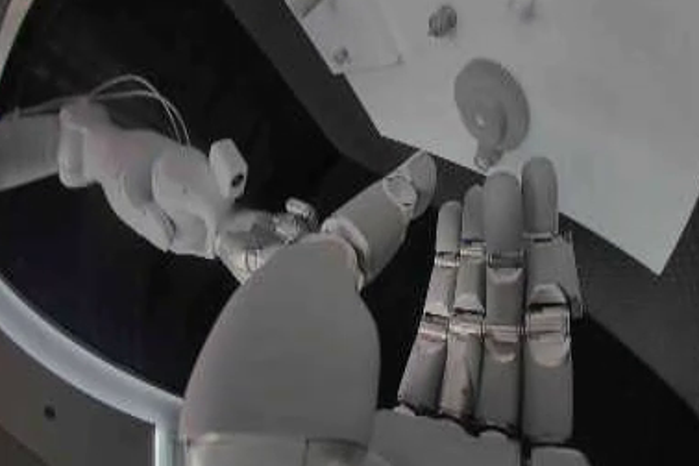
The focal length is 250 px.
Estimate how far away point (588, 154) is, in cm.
12.0
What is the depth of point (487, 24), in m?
0.112
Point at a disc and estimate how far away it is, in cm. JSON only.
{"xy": [492, 104], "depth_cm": 14.2}
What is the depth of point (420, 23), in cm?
14.6
